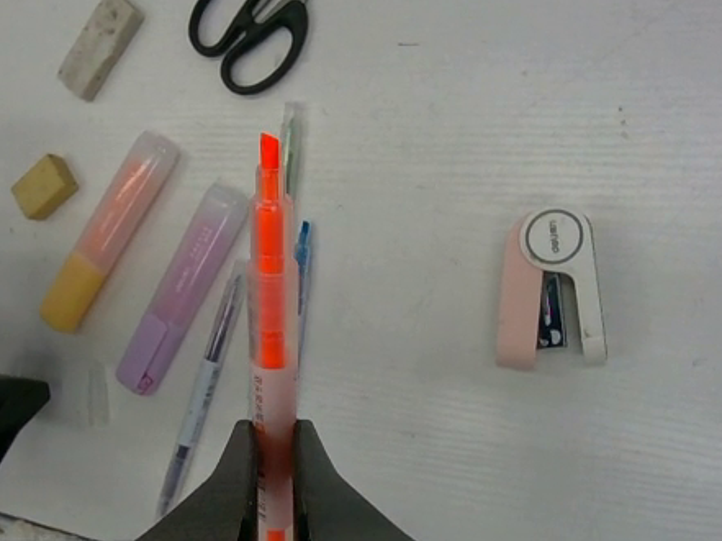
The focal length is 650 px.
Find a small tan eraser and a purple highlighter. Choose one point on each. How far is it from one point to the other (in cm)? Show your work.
Small tan eraser: at (102, 43), depth ≈ 33.0 cm
Purple highlighter: at (218, 220), depth ≈ 31.8 cm
Offset across the image ≈ 11.2 cm
Depth offset = 33.0 - 31.8 = 1.2 cm
Total distance = sqrt(offset across the image^2 + depth offset^2) = sqrt(11.2^2 + 1.2^2) = 11.3 cm
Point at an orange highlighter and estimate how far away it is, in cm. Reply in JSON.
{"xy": [274, 266], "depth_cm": 11.8}
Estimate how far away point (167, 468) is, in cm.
35.2
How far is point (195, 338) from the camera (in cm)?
33.8
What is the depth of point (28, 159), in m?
0.366
